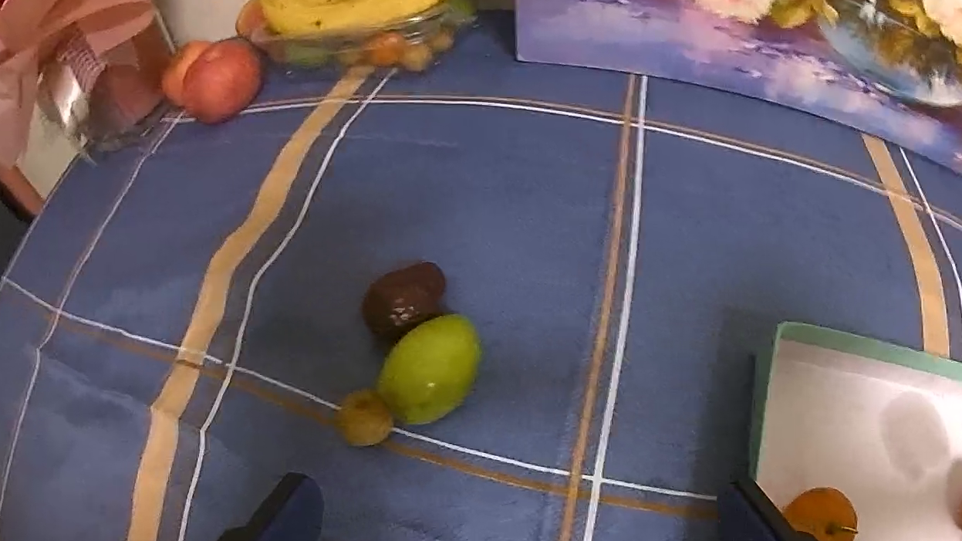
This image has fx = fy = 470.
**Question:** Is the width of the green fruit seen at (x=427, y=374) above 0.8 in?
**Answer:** Yep.

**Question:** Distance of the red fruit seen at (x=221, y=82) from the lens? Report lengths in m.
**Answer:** 0.295

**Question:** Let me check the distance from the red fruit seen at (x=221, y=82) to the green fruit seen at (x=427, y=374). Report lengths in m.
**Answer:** 0.326

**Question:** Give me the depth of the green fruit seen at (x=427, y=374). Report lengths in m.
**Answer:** 0.186

